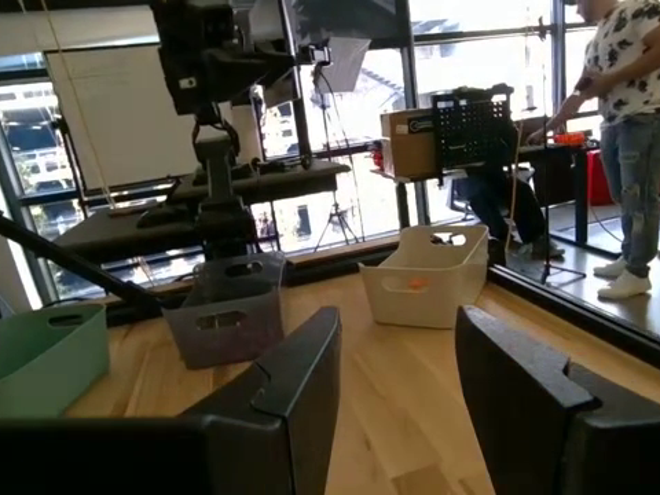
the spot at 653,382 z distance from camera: 37.9 centimetres.
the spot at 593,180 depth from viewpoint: 364.8 centimetres.
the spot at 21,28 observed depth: 294.4 centimetres.
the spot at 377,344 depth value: 53.1 centimetres.
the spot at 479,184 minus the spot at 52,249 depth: 221.5 centimetres.
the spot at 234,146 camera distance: 94.6 centimetres.
